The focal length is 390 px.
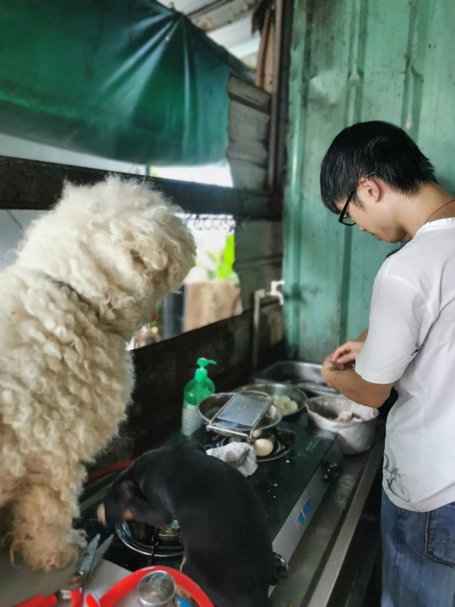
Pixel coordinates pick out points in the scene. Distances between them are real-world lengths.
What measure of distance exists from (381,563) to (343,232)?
1.59m

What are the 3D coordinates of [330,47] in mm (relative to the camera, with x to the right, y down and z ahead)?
(538, -1338, 2041)

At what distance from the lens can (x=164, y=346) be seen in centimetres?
158

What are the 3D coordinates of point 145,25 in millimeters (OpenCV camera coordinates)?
(-308, -1049, 1474)

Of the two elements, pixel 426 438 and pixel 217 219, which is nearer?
pixel 426 438

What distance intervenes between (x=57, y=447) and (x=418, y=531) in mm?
909

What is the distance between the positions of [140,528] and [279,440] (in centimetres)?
57

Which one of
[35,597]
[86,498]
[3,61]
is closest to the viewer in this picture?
[35,597]

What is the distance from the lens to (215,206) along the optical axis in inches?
70.3

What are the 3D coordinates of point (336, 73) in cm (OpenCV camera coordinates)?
(57, -120, 204)

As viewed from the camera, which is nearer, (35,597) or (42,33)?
(35,597)

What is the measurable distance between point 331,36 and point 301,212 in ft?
2.95

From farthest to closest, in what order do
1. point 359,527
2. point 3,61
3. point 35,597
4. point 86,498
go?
point 359,527
point 86,498
point 3,61
point 35,597

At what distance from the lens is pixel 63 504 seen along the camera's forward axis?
86cm

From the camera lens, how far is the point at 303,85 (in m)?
2.14

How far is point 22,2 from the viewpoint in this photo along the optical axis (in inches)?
41.8

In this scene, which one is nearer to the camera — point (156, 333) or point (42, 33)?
point (42, 33)

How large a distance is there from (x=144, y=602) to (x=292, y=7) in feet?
8.53

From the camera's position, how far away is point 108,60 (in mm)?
1325

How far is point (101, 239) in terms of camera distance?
0.86m

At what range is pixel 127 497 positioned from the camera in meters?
0.92

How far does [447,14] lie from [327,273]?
50.7 inches

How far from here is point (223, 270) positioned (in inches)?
91.4
